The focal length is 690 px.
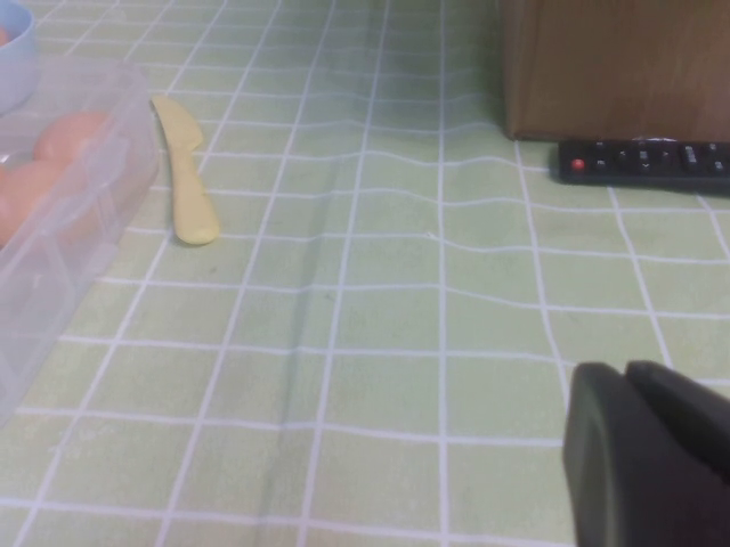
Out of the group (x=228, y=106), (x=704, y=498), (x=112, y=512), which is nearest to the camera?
(x=704, y=498)

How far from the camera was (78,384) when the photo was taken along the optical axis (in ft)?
0.947

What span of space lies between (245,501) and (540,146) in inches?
10.97

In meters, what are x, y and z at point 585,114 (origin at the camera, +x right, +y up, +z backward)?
(0.133, 0.097, -0.403)

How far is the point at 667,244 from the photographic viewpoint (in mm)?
347

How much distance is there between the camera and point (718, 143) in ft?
1.316

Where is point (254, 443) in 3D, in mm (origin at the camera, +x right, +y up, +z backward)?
(-38, -62, -263)

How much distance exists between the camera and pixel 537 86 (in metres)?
0.396

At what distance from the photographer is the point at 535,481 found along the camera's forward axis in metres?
0.248

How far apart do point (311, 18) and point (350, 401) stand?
39.8cm

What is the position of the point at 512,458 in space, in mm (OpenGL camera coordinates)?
(58, -66, -256)

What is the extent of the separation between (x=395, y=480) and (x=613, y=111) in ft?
0.861

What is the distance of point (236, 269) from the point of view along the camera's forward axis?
340mm

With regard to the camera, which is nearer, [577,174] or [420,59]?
[577,174]

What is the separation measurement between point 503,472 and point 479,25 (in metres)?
0.410

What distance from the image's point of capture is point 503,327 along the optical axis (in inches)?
12.00

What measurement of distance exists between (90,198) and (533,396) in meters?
0.215

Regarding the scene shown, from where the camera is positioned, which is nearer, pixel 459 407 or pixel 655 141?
pixel 459 407

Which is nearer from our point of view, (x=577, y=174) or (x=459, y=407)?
(x=459, y=407)

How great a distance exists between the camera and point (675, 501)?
0.067 metres

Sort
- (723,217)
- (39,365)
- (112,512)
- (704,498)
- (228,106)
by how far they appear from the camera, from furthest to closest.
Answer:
1. (228,106)
2. (723,217)
3. (39,365)
4. (112,512)
5. (704,498)

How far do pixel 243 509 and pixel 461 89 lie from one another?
0.334 metres

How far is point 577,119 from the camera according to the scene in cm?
40.6
